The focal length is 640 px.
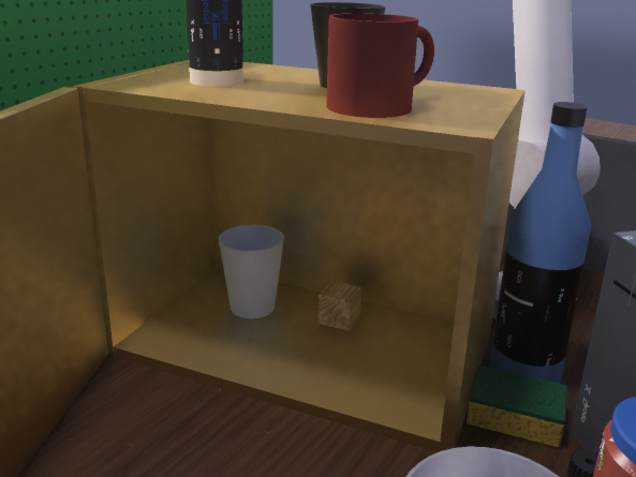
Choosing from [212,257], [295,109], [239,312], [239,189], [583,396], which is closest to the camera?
[295,109]

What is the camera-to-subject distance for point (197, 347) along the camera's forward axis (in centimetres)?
72.2

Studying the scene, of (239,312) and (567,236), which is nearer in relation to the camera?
(567,236)

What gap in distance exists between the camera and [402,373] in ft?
2.249

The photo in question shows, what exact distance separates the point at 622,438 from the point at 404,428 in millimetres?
212

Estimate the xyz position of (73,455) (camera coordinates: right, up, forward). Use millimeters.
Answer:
(-219, -193, 588)

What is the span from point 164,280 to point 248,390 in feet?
0.655

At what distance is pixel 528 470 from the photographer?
51.5 cm

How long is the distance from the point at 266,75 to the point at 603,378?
0.446 metres

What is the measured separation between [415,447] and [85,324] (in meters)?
0.349

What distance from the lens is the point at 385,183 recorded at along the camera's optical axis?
0.750 metres

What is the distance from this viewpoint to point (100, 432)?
0.615 m

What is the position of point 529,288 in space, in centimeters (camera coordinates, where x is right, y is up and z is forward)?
(20.7, -4.9, 62.6)

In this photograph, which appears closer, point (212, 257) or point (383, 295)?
point (383, 295)

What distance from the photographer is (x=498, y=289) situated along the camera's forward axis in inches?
31.96

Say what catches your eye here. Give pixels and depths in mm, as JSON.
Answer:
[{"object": "cube", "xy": [339, 306], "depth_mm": 750}, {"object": "sponge", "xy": [518, 405], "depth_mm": 608}, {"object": "bottle", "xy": [544, 258], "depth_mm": 608}]

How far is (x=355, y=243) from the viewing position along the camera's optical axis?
0.796 meters

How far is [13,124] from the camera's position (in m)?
0.507
